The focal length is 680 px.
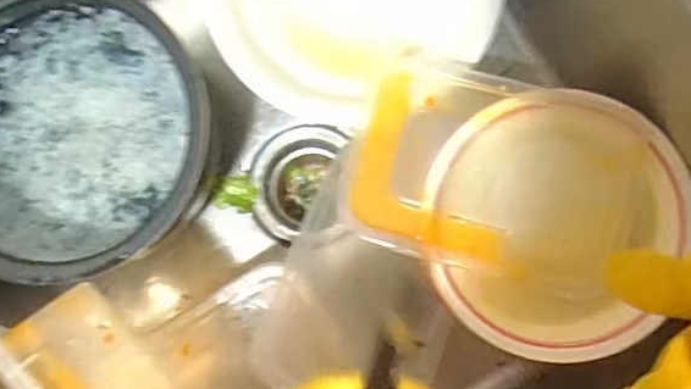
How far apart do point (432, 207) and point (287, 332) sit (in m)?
0.145

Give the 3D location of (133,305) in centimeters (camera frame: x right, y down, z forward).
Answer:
(-19.6, 10.3, 64.6)

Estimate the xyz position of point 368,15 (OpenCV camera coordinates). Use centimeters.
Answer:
(2.0, -16.0, 60.5)

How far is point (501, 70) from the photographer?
2.045 feet

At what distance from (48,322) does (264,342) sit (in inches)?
5.85

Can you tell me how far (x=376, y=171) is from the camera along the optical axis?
51.0cm

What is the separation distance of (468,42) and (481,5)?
0.033 meters

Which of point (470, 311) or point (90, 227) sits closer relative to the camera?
point (470, 311)

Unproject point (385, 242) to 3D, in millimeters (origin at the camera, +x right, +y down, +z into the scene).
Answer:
(30, 35, 505)

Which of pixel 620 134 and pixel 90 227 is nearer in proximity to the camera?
pixel 620 134

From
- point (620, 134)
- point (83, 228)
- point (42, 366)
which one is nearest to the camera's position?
point (42, 366)

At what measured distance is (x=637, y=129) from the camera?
481 millimetres

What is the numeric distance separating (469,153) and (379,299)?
0.155 m

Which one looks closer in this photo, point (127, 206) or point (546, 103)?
point (546, 103)

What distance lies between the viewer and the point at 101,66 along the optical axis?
2.032 ft

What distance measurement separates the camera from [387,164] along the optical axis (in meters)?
0.511

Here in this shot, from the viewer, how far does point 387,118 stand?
1.686 ft

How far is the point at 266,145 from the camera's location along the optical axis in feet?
2.102

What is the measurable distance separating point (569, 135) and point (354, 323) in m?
0.235

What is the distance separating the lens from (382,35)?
0.609 metres

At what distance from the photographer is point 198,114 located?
0.516 meters

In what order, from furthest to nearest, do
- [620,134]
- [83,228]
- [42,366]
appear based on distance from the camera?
[83,228]
[620,134]
[42,366]

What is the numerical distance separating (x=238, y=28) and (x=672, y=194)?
37.3cm
